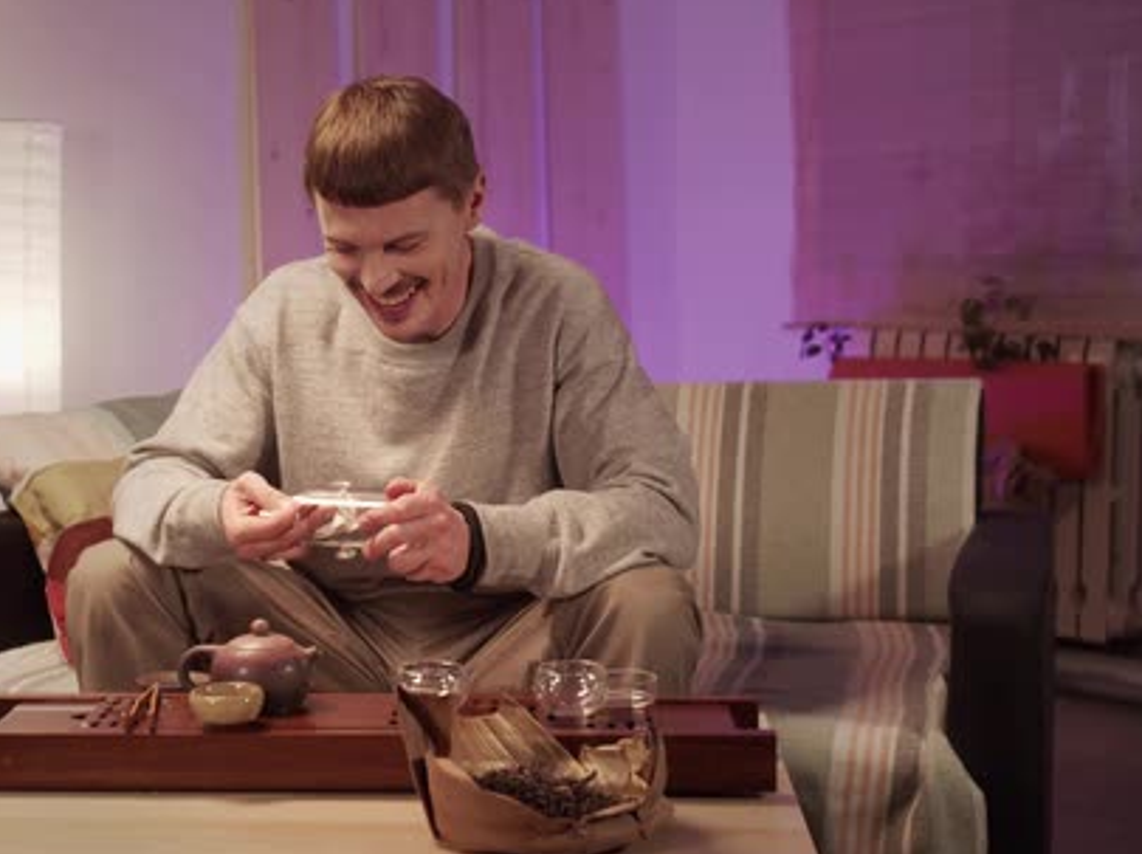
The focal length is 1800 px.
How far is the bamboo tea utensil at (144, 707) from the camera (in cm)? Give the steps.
Opposite edges: (159, 683), (126, 732)
Physical size: about 6.1 cm
Size in the image = sqrt((159 - 126)^2 + (732 - 683)^2) = 59 px
Distance from the camera = focal length * physical size / size in the image = 1800 * 6.1 / 59 = 186.1 cm
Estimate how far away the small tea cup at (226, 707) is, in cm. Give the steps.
Opposite edges: (188, 704), (264, 704)
Physical size: about 7.7 cm
Size in the image = 264 - 188 = 76 px
Distance from the camera = focal length * physical size / size in the image = 1800 * 7.7 / 76 = 182.4 cm
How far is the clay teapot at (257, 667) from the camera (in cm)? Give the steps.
Opposite edges: (186, 651), (308, 693)
Physical size: about 13.4 cm
Size in the image = sqrt((308 - 186)^2 + (693 - 651)^2) = 129 px
Distance from the camera = focal length * physical size / size in the image = 1800 * 13.4 / 129 = 187.0 cm
